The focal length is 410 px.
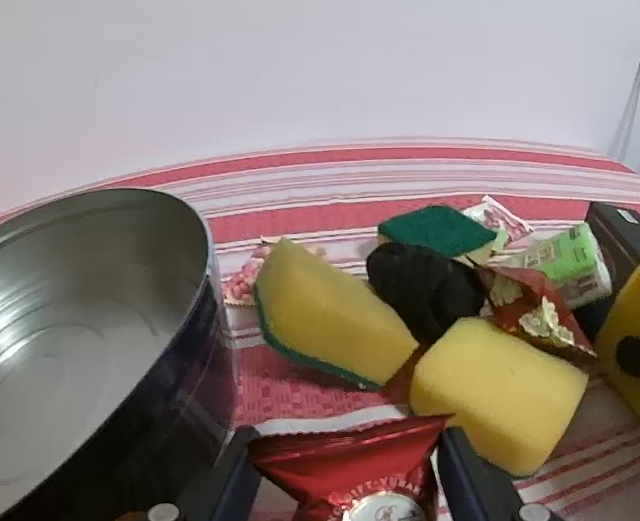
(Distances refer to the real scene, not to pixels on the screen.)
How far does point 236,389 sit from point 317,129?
462 millimetres

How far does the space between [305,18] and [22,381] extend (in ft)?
1.671

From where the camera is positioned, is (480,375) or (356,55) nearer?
(480,375)

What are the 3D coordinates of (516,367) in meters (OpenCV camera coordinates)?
(0.083, 0.043, 0.153)

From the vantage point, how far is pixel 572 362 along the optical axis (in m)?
0.163

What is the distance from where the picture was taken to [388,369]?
0.173 m

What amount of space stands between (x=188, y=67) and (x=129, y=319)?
38.4 centimetres

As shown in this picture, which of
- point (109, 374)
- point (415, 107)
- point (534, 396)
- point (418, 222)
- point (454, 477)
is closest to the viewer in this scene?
point (454, 477)

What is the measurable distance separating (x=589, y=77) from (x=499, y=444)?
78.3 cm

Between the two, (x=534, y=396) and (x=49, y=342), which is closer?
(x=534, y=396)

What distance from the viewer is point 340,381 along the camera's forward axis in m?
0.190

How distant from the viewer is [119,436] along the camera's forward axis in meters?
0.097

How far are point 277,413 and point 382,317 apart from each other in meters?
0.064

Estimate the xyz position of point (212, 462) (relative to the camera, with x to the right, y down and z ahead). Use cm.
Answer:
(-4.6, 8.1, 14.8)

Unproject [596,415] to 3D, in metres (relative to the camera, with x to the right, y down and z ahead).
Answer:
(0.142, 0.075, 0.162)

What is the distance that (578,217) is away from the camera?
37.2 cm

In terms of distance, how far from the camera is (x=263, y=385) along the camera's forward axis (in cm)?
18.8

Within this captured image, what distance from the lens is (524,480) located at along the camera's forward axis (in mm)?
138

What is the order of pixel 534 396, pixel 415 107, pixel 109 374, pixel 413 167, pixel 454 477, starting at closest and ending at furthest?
pixel 454 477 → pixel 534 396 → pixel 109 374 → pixel 413 167 → pixel 415 107

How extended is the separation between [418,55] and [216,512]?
2.013 feet

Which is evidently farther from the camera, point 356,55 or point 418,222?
point 356,55

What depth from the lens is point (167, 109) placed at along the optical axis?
0.497m

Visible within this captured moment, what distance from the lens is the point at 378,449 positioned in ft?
0.306
